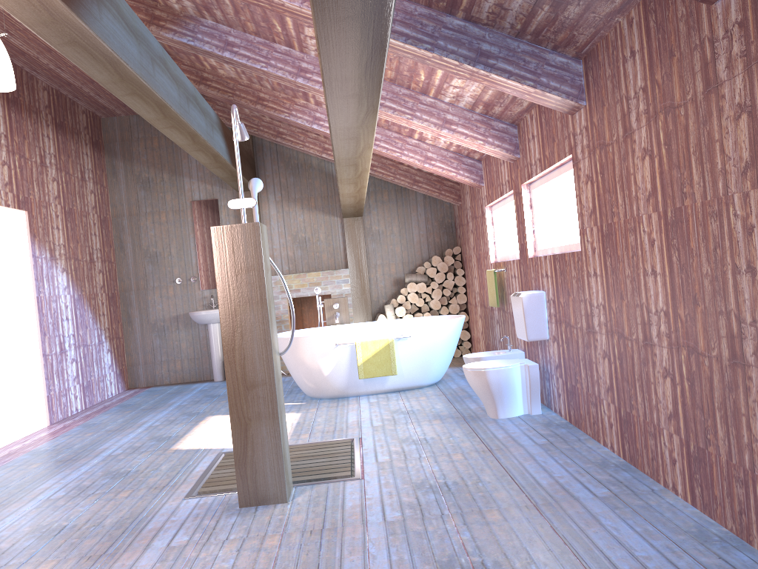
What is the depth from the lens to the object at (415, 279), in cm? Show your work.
Opposite edges: (404, 279), (429, 279)
Real span across the line of sight ≈ 32.0 cm
Span in the image = 429 − 404 = 25 px
Focal length ≈ 660 px
Distance = focal length × real span ÷ span in the image = 660 × 32.0 ÷ 25 = 844.8 cm
